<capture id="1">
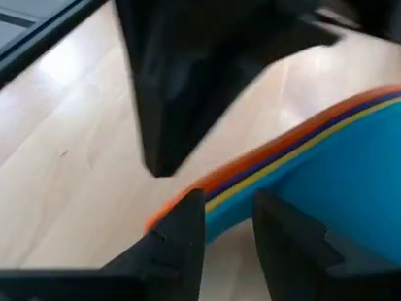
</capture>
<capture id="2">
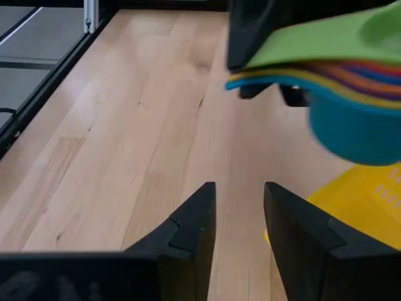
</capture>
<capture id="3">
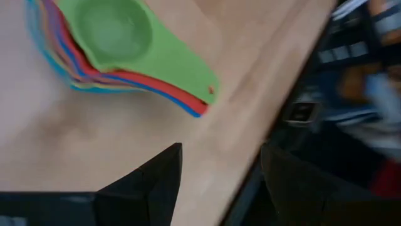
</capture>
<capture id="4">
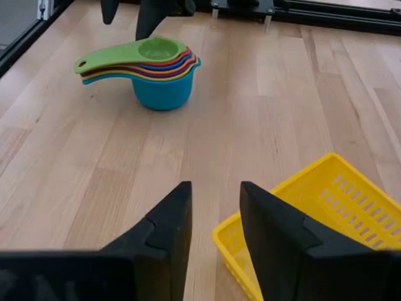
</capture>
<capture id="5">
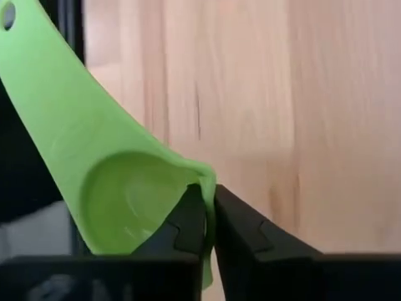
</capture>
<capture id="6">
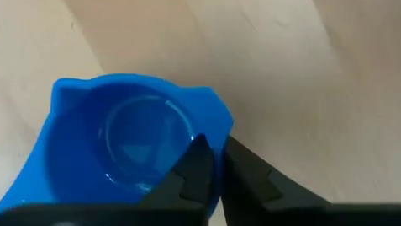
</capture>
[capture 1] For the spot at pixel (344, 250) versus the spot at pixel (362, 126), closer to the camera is the spot at pixel (344, 250).
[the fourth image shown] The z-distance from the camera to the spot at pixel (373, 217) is 24.4 centimetres.
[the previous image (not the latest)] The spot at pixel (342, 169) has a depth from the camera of 15.8 centimetres.
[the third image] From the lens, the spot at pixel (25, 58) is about 16.8 centimetres away.
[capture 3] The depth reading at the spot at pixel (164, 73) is 16.0 centimetres.
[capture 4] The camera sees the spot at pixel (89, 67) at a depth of 31.9 centimetres.
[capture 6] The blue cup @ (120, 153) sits 12.2 centimetres from the camera.
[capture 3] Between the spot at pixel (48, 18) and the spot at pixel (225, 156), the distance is 24.1 centimetres.
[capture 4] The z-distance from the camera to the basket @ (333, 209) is 27.3 centimetres.
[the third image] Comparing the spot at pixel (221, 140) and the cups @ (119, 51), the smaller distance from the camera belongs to the cups @ (119, 51).
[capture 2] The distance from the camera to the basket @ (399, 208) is 24.1 centimetres.
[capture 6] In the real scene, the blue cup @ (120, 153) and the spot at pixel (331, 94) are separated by 9.7 centimetres, point to point.
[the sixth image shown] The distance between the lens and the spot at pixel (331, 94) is 12.0 centimetres.
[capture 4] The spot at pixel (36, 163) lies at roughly 28.6 centimetres from the camera.
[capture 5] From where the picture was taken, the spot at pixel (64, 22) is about 24.8 centimetres away.
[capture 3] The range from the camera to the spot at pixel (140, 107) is 22.3 centimetres.
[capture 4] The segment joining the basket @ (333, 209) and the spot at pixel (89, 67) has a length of 31.2 centimetres.
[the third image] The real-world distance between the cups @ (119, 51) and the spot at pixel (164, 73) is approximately 3.7 centimetres.
